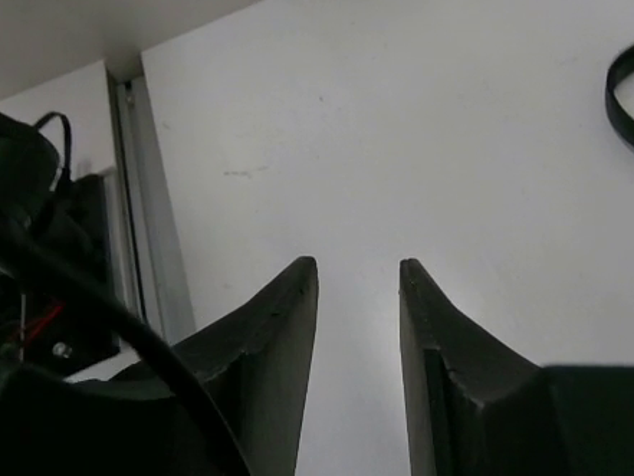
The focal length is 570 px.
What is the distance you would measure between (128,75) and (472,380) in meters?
0.693

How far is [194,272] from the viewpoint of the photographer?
0.458m

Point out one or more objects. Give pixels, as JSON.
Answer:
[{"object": "black cable", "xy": [121, 325]}]

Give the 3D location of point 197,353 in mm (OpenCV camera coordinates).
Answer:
(-18, 17, 88)

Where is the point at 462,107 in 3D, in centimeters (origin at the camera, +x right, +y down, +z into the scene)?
(12.6, -11.4, 47.4)

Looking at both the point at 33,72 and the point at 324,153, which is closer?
the point at 324,153

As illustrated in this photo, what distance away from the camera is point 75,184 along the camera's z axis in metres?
0.545

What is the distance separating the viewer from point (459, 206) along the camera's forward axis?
0.417m

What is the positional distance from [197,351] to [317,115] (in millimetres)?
453

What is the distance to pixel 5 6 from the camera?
600 millimetres

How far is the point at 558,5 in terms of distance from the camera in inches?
20.30

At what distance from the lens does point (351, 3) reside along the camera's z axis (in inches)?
24.09

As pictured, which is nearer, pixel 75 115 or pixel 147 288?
pixel 147 288

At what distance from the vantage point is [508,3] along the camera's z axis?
537 mm

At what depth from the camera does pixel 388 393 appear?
1.163 ft

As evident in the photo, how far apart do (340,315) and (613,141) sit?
24.6cm

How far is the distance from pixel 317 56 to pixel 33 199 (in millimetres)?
304

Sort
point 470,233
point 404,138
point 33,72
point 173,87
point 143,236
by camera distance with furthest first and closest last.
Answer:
point 33,72 > point 173,87 > point 143,236 > point 404,138 > point 470,233
